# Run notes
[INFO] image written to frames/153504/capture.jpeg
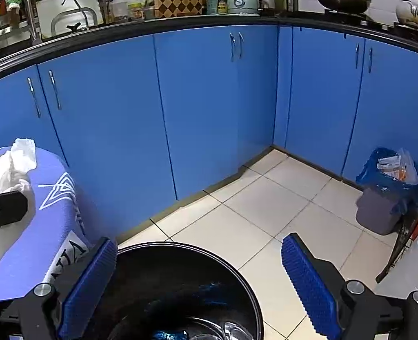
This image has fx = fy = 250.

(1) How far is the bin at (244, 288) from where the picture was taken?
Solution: About 24.3 centimetres from the camera.
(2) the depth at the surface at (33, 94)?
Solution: 51.6 centimetres, roughly.
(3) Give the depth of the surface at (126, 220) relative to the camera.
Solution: About 92.6 centimetres.
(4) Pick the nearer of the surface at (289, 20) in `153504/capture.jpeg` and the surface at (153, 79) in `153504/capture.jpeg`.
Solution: I'd say the surface at (153, 79) in `153504/capture.jpeg`.
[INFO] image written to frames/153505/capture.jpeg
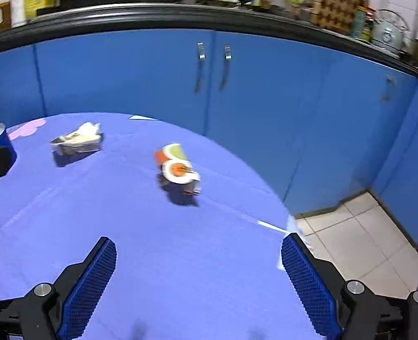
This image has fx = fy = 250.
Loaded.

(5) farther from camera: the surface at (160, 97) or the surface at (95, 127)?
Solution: The surface at (160, 97) is further away.
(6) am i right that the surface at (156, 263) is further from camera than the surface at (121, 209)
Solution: no
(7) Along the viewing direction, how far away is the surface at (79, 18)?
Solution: The depth is 36.3 centimetres.
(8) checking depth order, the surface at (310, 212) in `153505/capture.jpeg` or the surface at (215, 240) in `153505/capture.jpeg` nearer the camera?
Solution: The surface at (215, 240) in `153505/capture.jpeg`.
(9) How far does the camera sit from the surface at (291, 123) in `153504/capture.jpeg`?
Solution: Around 129.7 centimetres.
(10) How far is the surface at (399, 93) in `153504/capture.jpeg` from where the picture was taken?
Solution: Maybe 77.2 centimetres.
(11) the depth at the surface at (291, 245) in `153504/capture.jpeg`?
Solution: The surface at (291, 245) in `153504/capture.jpeg` sits about 10.5 centimetres away.
